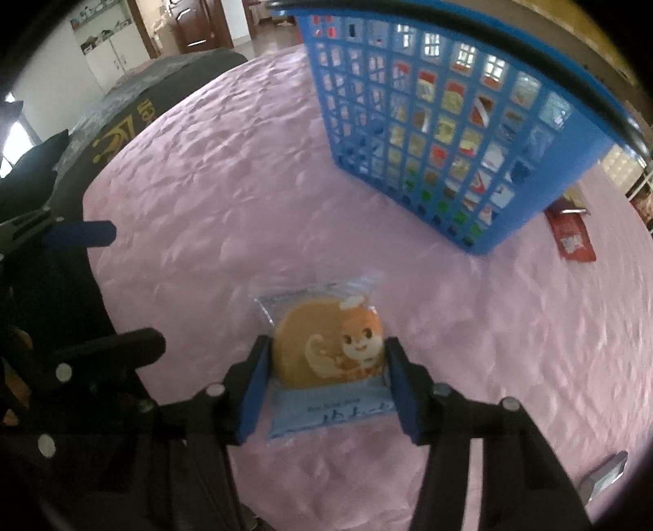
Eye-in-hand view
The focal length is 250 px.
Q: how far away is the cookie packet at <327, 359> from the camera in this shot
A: 10.6 cm
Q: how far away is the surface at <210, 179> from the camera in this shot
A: 17.7 cm
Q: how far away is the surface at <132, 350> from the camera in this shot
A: 7.4 cm
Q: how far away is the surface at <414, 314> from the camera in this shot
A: 12.7 cm
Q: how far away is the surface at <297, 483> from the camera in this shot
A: 9.6 cm
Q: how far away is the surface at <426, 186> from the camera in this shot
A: 12.3 cm
